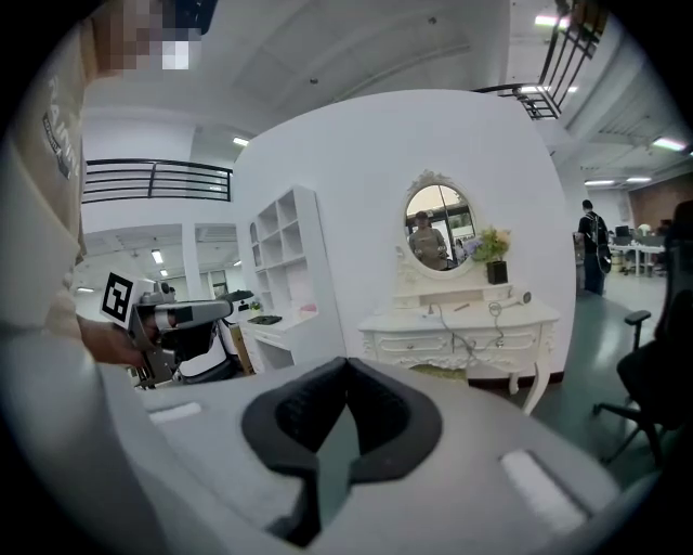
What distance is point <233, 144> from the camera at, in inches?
~114.4 inches
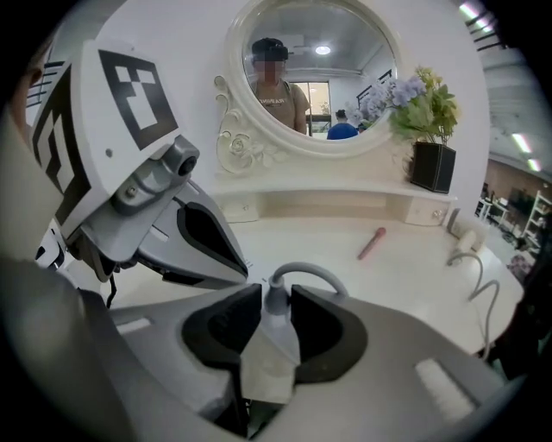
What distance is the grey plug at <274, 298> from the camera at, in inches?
~4.3 inches
